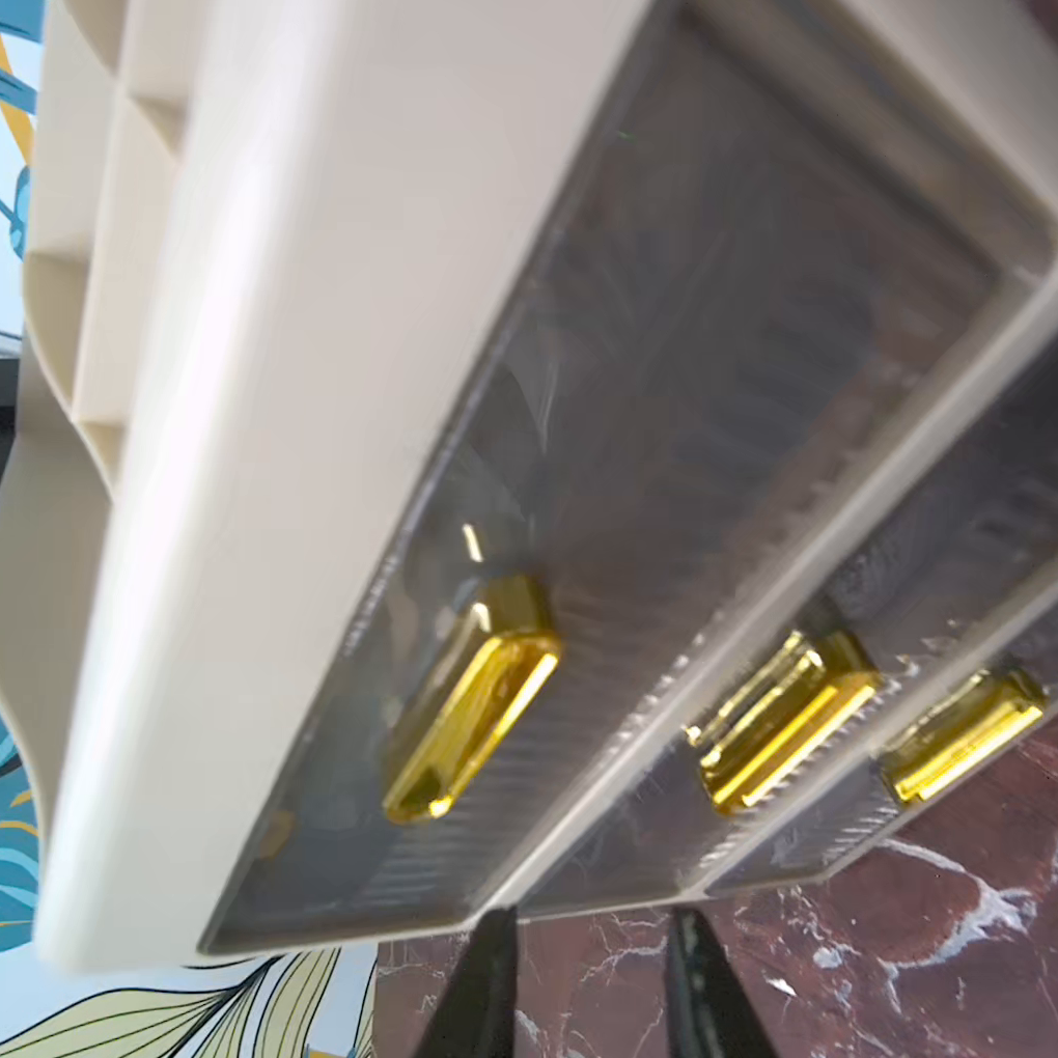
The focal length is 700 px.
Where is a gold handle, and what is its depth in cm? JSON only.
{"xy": [502, 650], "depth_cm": 9.9}
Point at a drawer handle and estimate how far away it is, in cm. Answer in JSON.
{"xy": [806, 690], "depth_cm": 14.3}
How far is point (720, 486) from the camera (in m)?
0.101
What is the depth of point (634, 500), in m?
0.098
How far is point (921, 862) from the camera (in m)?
0.253
